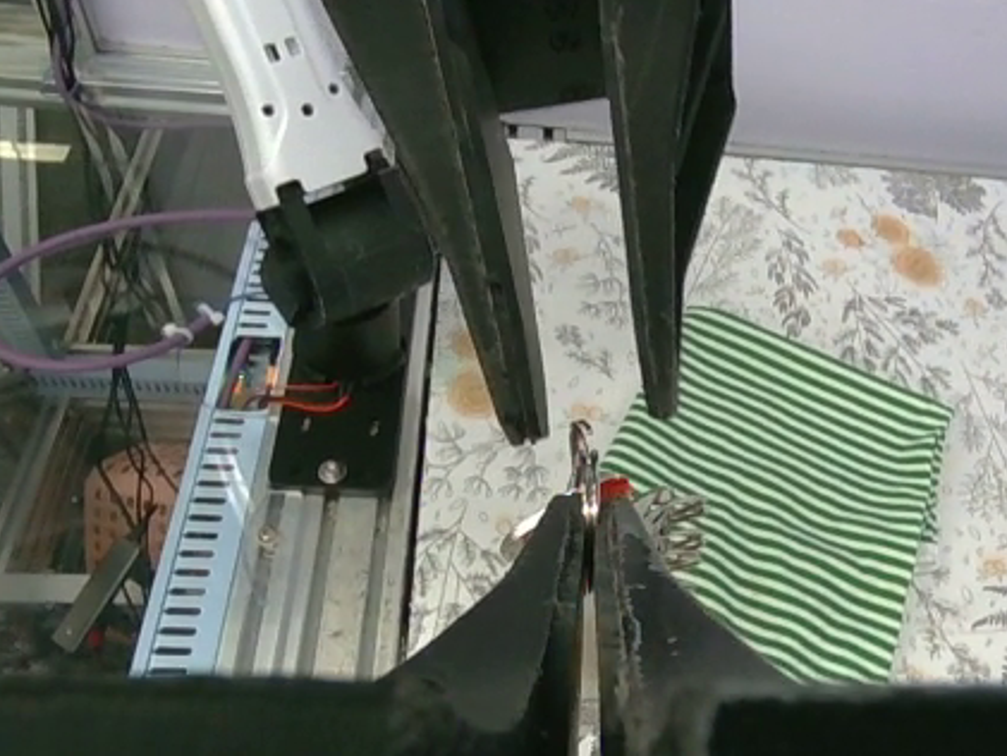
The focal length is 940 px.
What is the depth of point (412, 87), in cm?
14.5
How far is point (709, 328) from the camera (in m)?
0.628
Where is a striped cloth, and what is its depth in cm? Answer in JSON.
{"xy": [812, 458], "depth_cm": 57.8}
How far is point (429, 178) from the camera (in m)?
0.150
